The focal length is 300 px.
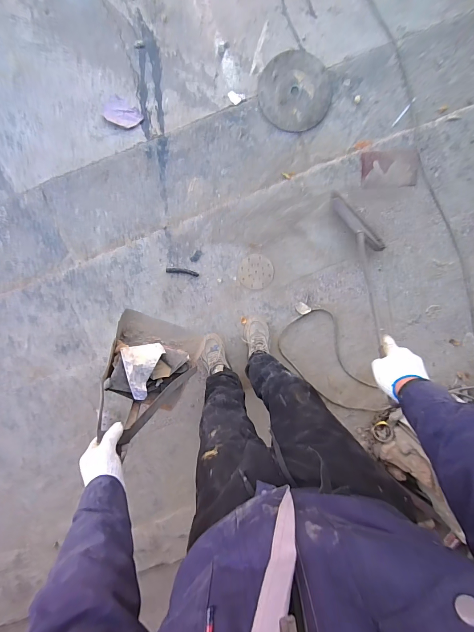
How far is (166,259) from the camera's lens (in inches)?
47.59

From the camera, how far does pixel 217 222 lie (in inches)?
47.56

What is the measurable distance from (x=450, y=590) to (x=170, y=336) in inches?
36.29

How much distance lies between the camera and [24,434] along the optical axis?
1.31m

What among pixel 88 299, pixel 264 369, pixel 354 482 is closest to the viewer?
pixel 354 482

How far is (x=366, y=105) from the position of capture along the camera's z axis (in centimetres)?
118.0

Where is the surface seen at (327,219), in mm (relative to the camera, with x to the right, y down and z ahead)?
(361, -389, 1222)

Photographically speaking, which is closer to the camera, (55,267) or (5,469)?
(55,267)

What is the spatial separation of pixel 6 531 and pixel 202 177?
5.959 feet

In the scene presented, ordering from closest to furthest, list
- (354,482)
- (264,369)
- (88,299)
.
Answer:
1. (354,482)
2. (264,369)
3. (88,299)

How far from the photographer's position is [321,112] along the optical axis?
116.5 cm

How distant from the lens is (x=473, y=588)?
7.32 inches

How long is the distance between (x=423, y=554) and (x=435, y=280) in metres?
1.32

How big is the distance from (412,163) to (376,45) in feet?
1.48

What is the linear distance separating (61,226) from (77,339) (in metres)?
0.45

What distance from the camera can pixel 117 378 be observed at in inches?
36.38

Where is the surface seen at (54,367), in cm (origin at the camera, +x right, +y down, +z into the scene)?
(-75.6, 21.4, 125.3)

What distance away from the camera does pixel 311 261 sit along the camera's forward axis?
1249 millimetres

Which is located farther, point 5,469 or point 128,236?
point 5,469

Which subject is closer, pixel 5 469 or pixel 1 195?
pixel 1 195

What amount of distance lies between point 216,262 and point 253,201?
27.9 centimetres

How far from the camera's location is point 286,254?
1241 millimetres

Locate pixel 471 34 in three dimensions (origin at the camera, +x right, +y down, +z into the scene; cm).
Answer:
(88.5, -106.8, 115.9)
